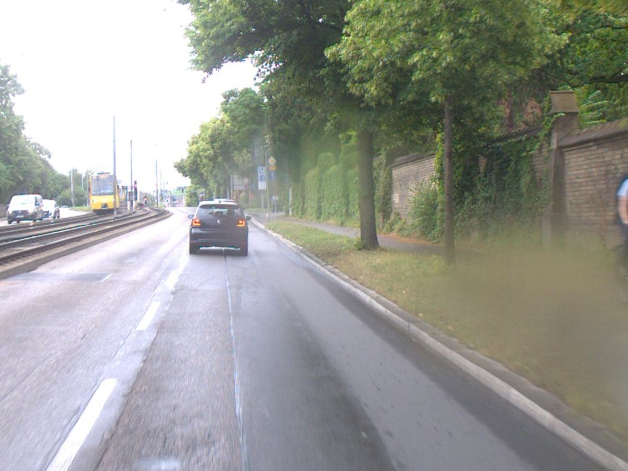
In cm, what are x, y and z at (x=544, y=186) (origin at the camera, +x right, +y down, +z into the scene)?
(470, -98, 1992)

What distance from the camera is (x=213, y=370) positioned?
839cm

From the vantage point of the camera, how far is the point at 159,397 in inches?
285

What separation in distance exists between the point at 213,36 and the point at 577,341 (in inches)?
595

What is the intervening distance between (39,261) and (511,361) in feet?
48.5

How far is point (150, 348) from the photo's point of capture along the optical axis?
30.9 feet

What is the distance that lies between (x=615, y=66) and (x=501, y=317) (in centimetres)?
2753

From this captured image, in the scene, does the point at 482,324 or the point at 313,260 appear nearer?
the point at 482,324

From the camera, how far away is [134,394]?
7.24m

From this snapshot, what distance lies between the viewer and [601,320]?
9.73 metres

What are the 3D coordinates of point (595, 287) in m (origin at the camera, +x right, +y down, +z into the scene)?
(3.57, 0.63, 12.51)

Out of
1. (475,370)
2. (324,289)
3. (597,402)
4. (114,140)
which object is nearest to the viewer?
(597,402)

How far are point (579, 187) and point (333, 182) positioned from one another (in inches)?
1175

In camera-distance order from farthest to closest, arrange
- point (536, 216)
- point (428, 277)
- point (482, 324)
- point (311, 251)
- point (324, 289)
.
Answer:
point (311, 251), point (536, 216), point (324, 289), point (428, 277), point (482, 324)

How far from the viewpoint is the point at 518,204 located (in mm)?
22013

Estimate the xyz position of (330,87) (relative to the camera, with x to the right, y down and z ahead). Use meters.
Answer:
(0.38, -3.23, 21.74)

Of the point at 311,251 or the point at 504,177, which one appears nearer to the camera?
the point at 504,177

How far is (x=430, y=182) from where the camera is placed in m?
29.6

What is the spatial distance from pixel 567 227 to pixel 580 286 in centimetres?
660

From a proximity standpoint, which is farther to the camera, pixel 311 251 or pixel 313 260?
pixel 311 251

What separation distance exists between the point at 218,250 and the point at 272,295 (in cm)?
1141

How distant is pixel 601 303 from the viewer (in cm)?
1123

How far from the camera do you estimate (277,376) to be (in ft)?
26.7
